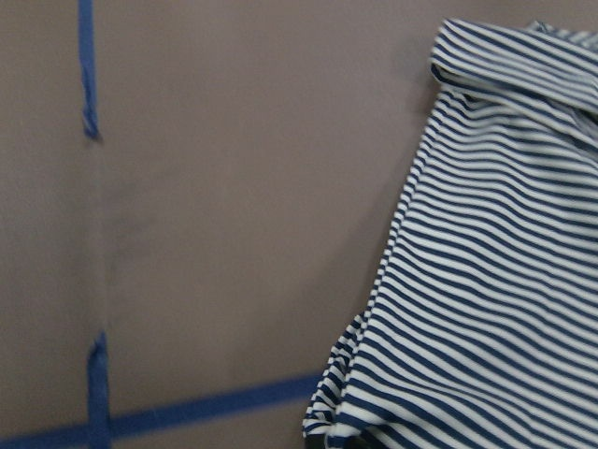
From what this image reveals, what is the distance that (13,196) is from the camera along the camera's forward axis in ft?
0.799

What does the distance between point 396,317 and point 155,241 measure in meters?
0.131

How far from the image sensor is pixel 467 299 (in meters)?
0.215

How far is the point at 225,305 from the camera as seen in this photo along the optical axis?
21.9 cm

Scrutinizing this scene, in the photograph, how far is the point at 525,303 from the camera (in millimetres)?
212

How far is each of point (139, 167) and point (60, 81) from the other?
0.279 ft

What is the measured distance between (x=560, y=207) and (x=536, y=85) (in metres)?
0.077

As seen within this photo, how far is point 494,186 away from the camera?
0.238m

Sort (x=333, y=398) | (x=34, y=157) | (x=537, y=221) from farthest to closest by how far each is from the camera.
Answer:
(x=34, y=157), (x=537, y=221), (x=333, y=398)

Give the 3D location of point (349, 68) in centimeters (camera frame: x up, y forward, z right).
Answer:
(9.8, 27.0, 3.1)

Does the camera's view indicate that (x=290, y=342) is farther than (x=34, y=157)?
No

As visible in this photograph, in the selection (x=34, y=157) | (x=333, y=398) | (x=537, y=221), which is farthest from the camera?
(x=34, y=157)

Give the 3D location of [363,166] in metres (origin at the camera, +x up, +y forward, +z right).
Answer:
(0.034, 0.245, 0.036)

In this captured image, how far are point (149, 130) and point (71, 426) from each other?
160 millimetres

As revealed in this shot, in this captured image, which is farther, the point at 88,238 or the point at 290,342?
the point at 88,238

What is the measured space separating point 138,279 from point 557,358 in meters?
0.208

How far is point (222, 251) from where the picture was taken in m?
0.229

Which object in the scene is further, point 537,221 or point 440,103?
point 440,103

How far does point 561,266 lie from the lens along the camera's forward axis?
0.220 m

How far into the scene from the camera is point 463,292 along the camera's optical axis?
217mm

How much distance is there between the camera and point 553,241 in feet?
0.743

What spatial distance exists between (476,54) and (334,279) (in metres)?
0.166

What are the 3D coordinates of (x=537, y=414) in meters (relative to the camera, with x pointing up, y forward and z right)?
(-0.084, 0.194, 0.107)
